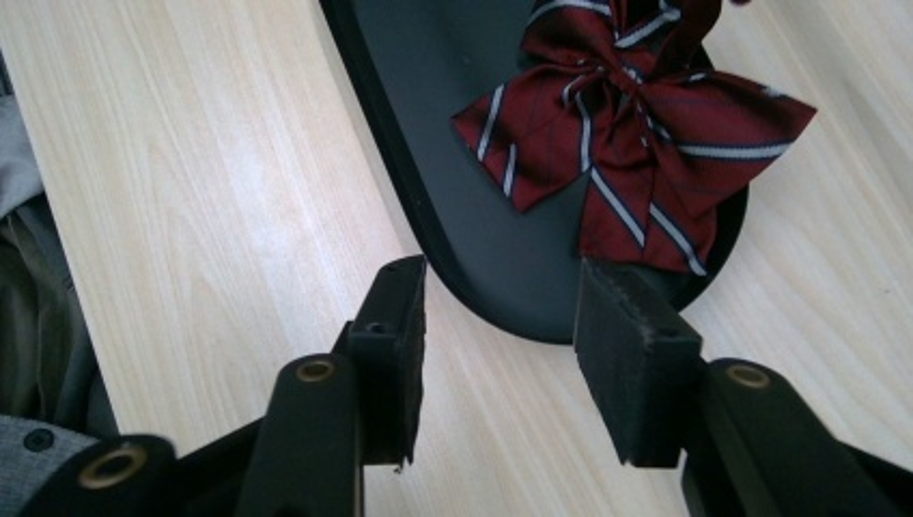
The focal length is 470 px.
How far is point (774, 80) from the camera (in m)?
0.24
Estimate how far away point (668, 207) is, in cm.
21.7
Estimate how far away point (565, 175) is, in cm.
23.6
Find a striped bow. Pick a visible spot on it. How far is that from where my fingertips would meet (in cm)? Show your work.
Where the fingertips would meet: pixel (492, 294), depth ≈ 11.2 cm
Striped bow: pixel (625, 119), depth ≈ 21.0 cm
Forward = object depth - fingertip depth = 21.0 - 11.2 = 9.8 cm
Right of the fingertips ≈ 6.8 cm
Down from the fingertips ≈ -7.2 cm
Total distance = √(forward² + right² + down²) = √(9.8² + 6.8² + (-7.2)²) = 13.9 cm
